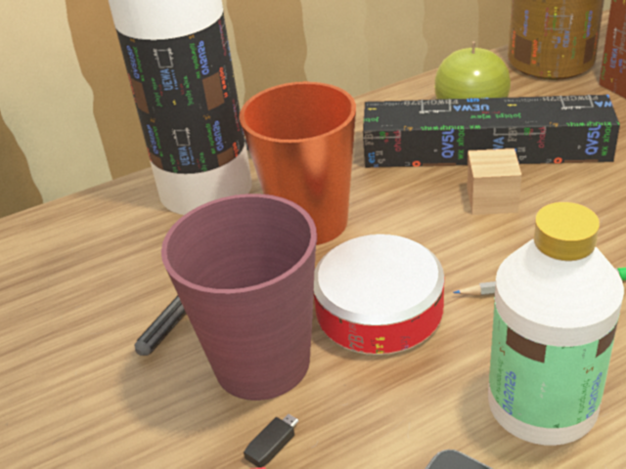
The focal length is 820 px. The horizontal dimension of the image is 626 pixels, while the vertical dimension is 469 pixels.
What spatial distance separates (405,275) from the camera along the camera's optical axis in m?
0.520

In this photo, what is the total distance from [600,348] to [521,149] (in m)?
0.275

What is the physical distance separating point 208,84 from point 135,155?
0.316 m

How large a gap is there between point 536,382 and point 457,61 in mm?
347

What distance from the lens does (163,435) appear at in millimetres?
484

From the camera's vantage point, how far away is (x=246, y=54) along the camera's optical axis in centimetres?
87.5

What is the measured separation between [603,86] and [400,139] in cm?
22.4

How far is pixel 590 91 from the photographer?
742mm

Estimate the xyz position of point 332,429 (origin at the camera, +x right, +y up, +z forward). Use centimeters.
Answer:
(1.1, -11.3, 47.5)

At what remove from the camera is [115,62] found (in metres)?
0.811

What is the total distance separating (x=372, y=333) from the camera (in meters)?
0.500

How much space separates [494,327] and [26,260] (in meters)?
0.364

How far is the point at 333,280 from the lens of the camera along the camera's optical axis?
1.712 feet

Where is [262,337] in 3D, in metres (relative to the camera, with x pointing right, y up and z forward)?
(-0.028, -0.057, 0.453)

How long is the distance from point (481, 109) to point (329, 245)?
177 millimetres

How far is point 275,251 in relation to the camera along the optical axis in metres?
0.504

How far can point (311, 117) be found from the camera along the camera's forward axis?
0.607m

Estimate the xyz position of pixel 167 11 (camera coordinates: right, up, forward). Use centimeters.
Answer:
(-9.5, 14.6, 54.1)
